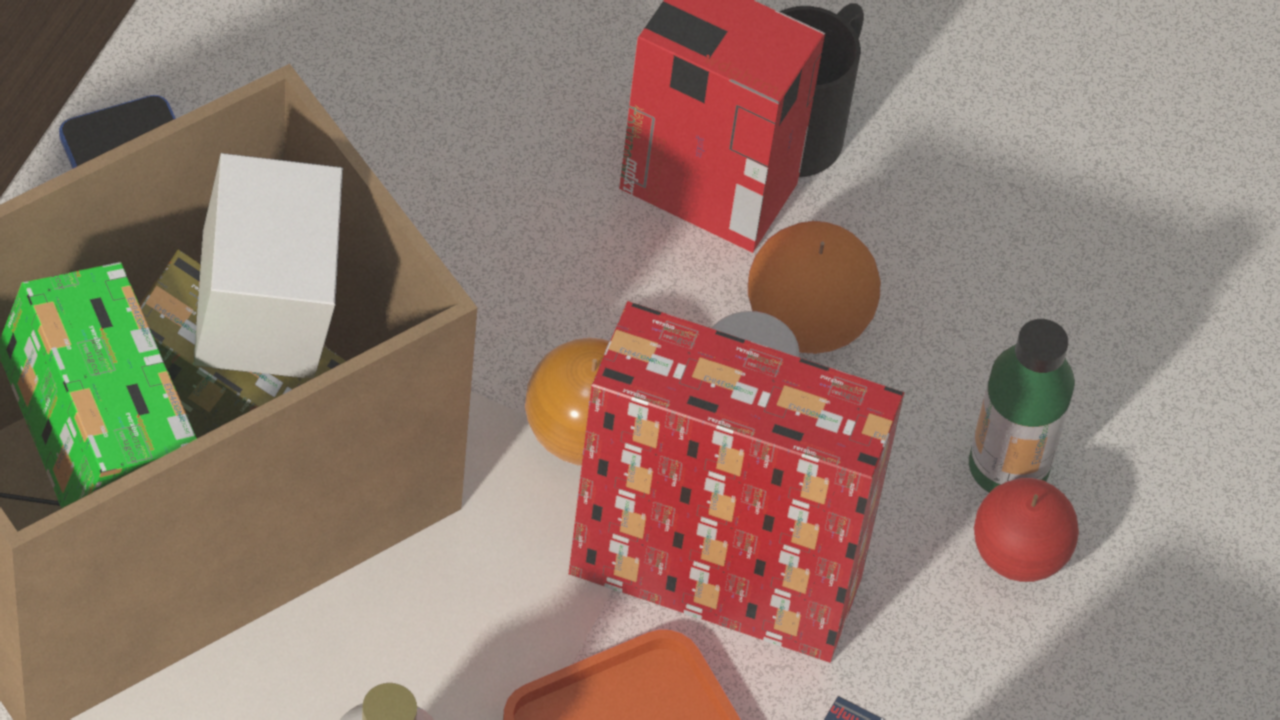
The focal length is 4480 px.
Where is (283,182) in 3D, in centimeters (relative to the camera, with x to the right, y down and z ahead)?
(-20.1, -10.0, 252.7)

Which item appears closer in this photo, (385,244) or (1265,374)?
(385,244)

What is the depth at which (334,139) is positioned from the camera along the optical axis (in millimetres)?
2578

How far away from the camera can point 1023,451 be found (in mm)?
2693

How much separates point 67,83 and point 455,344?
95.1 centimetres

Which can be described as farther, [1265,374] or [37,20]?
[37,20]

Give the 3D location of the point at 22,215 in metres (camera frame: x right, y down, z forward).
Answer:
(-0.351, -0.082, 2.543)

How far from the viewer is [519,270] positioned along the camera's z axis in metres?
2.804

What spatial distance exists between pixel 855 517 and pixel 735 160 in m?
0.318

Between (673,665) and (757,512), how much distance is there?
0.142m

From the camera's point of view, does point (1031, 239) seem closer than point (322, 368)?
No

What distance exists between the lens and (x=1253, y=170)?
2890 mm

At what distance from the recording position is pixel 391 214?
2552 millimetres

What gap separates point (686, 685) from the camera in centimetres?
264.7

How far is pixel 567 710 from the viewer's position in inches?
103.63

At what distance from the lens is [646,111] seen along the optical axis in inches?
108.82

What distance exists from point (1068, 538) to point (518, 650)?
33.5 centimetres
